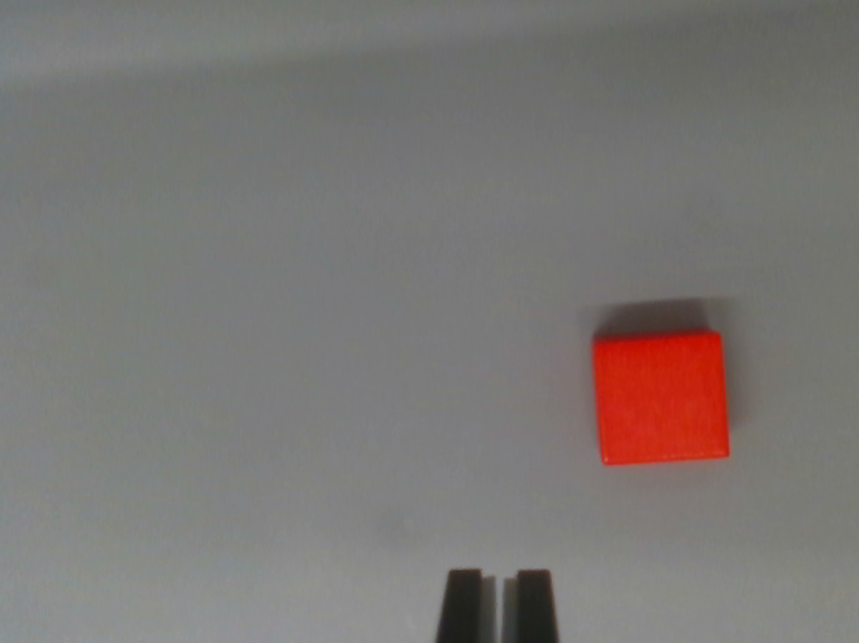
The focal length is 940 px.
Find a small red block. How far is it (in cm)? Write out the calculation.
Pixel: (659, 383)
Edges: (597, 402), (724, 393)
Span in pixels = √((724 − 597)² + (402 − 393)²) = 127 px
Real span ≈ 4.4 cm
Distance from the camera = focal length × real span ÷ span in pixels = 940 × 4.4 ÷ 127 = 32.6 cm
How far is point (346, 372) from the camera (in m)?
0.355
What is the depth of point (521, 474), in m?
0.355
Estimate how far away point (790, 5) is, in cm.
34.1
